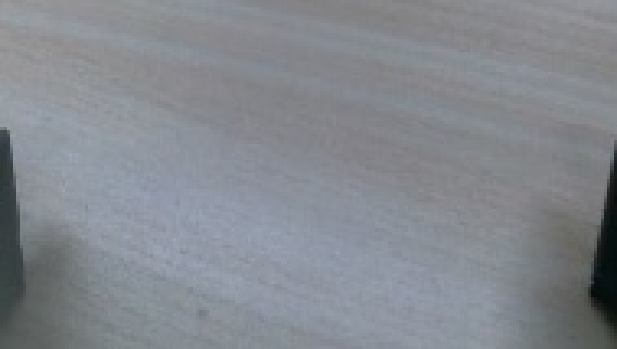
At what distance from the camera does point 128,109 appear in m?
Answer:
About 0.115 metres.
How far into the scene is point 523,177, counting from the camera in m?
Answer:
About 0.116 metres.
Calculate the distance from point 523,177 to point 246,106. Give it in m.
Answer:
About 0.046 metres.
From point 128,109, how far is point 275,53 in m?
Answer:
About 0.027 metres.
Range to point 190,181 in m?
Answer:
About 0.111 metres.
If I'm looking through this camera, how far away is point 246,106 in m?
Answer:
About 0.117 metres.
